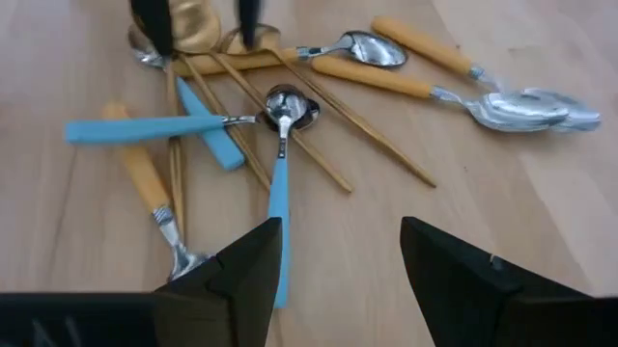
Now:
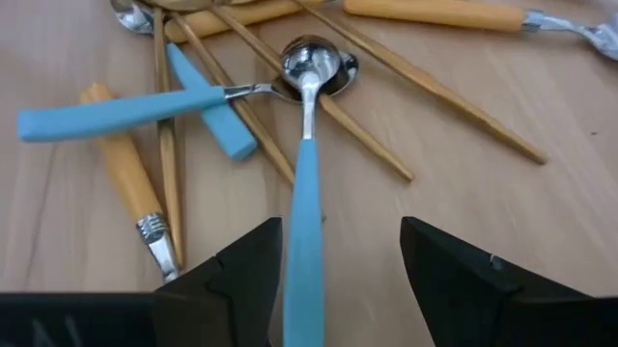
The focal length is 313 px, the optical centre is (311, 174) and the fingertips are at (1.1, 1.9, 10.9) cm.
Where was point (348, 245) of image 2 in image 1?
[306, 237]
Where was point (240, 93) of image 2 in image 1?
[233, 122]
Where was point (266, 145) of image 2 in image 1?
[250, 161]
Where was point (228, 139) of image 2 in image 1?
[223, 154]
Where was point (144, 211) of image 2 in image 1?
[156, 203]
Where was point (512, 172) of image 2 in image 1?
[415, 192]
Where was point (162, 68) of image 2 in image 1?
[173, 97]
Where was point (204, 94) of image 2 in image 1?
[206, 120]
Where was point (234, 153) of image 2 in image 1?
[227, 165]
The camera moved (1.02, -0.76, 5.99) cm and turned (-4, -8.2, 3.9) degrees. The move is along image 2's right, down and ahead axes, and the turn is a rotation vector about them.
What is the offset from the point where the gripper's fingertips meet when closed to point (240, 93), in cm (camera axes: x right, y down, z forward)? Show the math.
In image 1: (233, 122)
Lens distortion: small
Corrected for the turn = (233, 122) rotated by (4, 8.2, -3.9) degrees = (274, 105)
Shift in x = 274 - 240 = 34 px
Pixels from centre = 274 - 311 = -37 px
Depth = (focal length * move right - pixels from centre * move ahead) / shift = (313 * 1.02 - (-37) * 5.99) / 34 = (319.26 - (-221.63)) / 34 = 540.89 / 34 = 15.9 cm
Right of the camera = (x - centre x) * depth / focal length = (240 - 311) * 15.9 / 313 = -3.6 cm
Down from the camera = (y - centre y) * depth / focal length = (93 - 174) * 15.9 / 313 = -4.1 cm
From the fingertips = (right, down, depth) - fingertips = (-3.6, -4.1, 15.9) - (1.1, 1.9, 10.9) = (-4.7, -6.0, 5.0) cm
Would closing now pinch that exact spot? no
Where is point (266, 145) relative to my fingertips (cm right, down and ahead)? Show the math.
In image 1: (250, 161)
Lens distortion: small
Corrected for the turn = (250, 161) rotated by (4, 8.2, -3.9) degrees = (294, 142)
Shift in x = 294 - 266 = 28 px
Pixels from centre = 294 - 311 = -17 px
Depth = (focal length * move right - pixels from centre * move ahead) / shift = (313 * 1.02 - (-17) * 5.99) / 28 = (319.26 - (-101.83)) / 28 = 421.09 / 28 = 15.0 cm
Right of the camera = (x - centre x) * depth / focal length = (266 - 311) * 15.0 / 313 = -2.2 cm
Down from the camera = (y - centre y) * depth / focal length = (145 - 174) * 15.0 / 313 = -1.4 cm
From the fingertips = (right, down, depth) - fingertips = (-2.2, -1.4, 15.0) - (1.1, 1.9, 10.9) = (-3.3, -3.3, 4.1) cm
Would closing now pinch that exact spot? no
